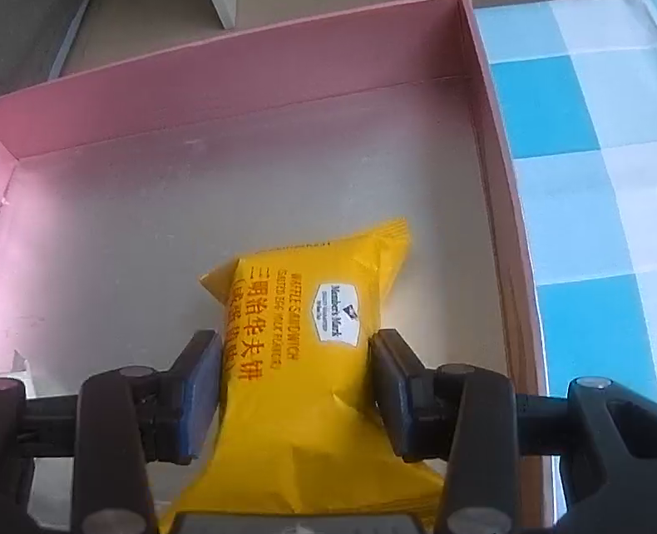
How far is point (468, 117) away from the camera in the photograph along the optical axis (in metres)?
0.25

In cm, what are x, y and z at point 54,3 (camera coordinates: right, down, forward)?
(-41.1, -38.9, 80.4)

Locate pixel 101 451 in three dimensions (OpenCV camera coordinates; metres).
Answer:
(-0.028, 0.024, 0.072)

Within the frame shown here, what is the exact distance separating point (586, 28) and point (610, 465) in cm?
25.4

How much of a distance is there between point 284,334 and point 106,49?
874 mm

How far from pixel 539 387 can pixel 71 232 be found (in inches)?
8.59

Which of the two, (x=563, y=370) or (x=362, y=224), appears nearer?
(x=563, y=370)

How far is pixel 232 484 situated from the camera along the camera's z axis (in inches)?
4.68

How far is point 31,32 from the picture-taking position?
2.438 feet

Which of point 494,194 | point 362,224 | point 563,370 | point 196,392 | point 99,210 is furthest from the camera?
point 99,210

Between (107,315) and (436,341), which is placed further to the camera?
(107,315)

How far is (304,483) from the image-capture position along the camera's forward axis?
0.12 m

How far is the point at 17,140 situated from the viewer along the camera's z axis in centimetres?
29.6

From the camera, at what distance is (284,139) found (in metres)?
0.27

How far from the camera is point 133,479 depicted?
6.8cm

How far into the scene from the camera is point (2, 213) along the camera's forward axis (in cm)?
29.1

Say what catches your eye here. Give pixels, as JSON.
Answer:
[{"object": "yellow waffle sandwich packet", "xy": [309, 301]}]

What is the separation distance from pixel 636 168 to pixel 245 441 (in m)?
0.18
